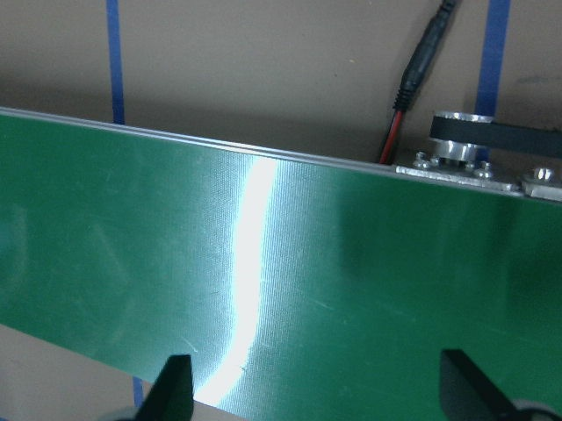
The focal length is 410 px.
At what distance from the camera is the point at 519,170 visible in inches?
8.56

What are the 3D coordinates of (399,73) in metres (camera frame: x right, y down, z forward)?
(0.063, -0.076, 0.227)

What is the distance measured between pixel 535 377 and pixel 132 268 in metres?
0.206

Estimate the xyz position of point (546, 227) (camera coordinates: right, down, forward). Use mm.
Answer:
(101, 8, 157)

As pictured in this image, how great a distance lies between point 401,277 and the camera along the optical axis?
180mm

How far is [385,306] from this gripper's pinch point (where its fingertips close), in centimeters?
4.5

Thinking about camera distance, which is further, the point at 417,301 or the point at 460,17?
the point at 460,17

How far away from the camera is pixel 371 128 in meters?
0.239

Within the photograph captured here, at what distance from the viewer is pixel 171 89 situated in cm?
27.8

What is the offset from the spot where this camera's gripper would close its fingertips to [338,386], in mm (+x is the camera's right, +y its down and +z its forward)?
(15, 28, 41)

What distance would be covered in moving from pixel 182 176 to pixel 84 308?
0.115 metres

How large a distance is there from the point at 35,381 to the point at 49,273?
0.223 m

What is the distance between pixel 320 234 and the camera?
0.189 meters

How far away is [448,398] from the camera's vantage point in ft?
0.454

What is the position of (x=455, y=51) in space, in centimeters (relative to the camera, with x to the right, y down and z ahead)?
(9.0, -8.3, 21.5)

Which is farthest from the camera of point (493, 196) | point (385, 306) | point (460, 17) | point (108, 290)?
point (108, 290)

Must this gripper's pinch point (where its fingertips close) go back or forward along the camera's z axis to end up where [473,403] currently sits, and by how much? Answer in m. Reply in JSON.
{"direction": "back", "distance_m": 0.041}

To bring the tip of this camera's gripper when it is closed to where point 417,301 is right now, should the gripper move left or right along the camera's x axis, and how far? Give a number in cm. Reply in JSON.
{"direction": "right", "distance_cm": 4.7}

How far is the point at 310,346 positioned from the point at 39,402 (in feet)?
1.179

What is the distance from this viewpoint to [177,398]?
0.126 m

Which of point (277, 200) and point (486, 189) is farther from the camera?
point (277, 200)

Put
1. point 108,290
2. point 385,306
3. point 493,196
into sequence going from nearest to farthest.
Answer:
point 493,196, point 385,306, point 108,290

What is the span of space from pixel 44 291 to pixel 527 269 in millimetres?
274

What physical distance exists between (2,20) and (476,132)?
0.357 meters

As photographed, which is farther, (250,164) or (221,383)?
(221,383)

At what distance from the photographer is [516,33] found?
205mm

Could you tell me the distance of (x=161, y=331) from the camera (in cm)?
23.5
